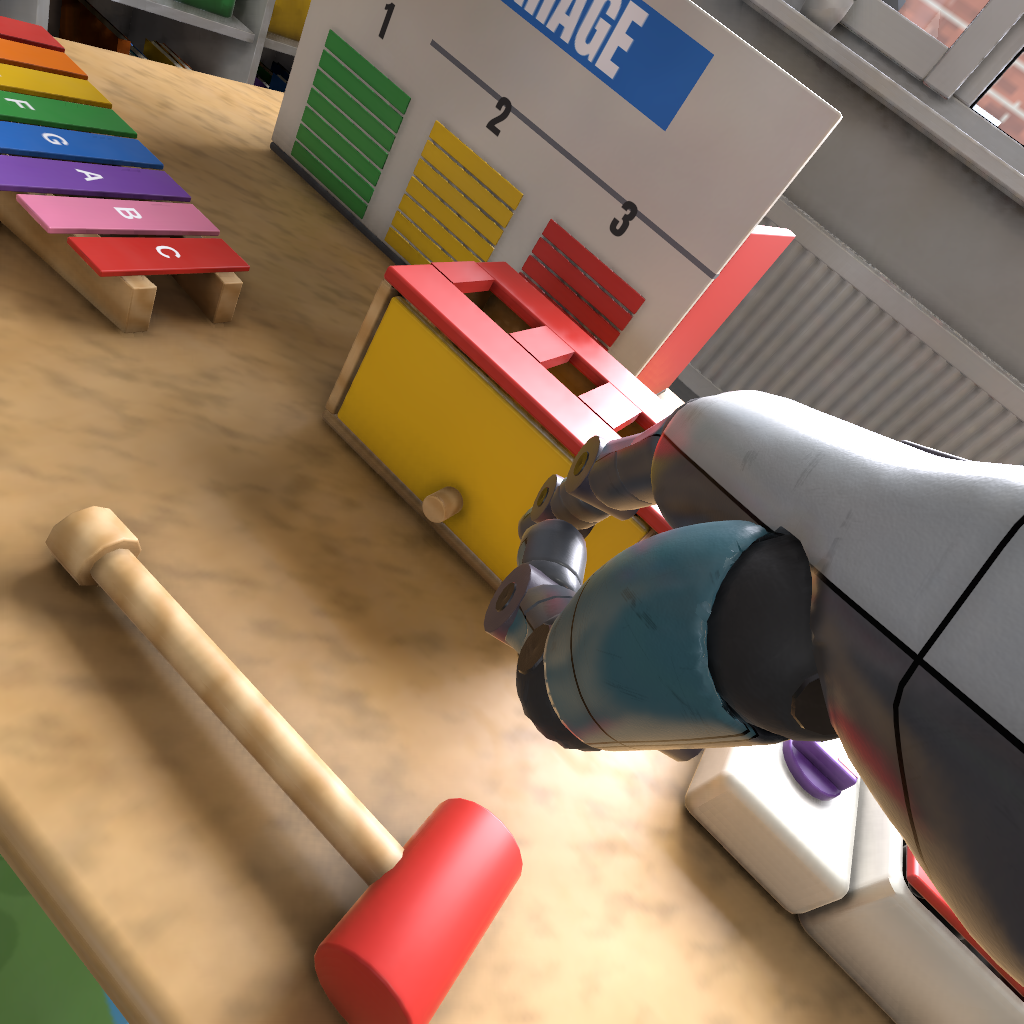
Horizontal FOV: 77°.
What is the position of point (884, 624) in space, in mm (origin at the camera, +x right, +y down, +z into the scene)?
(43, 13, 75)

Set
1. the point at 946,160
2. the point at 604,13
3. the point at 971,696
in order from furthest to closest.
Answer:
the point at 946,160 > the point at 604,13 > the point at 971,696

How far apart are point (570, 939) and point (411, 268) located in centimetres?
32.3

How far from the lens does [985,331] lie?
1.308m

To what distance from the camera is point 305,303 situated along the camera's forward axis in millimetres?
473

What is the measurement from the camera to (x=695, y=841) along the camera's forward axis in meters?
0.327

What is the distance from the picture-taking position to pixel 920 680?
0.226ft

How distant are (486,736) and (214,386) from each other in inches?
9.63

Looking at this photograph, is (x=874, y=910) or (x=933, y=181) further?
(x=933, y=181)

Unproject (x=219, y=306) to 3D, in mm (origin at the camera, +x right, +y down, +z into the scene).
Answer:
(-179, -126, 396)

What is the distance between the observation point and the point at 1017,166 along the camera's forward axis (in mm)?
1266

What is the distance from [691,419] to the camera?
142 millimetres

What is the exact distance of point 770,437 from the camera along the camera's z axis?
4.41 inches

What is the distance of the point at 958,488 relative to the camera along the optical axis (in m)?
0.077

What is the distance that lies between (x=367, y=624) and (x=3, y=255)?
28.5 centimetres

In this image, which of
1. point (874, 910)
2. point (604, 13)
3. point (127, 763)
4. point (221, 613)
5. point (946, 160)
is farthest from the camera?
point (946, 160)

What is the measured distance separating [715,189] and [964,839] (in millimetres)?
465

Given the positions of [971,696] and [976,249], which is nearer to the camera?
[971,696]

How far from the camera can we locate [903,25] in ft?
4.150

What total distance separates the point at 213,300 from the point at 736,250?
1.145ft

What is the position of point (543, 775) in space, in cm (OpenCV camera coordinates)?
(1.5, 12.5, 30.6)

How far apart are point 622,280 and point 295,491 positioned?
0.299m

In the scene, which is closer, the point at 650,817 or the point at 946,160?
the point at 650,817
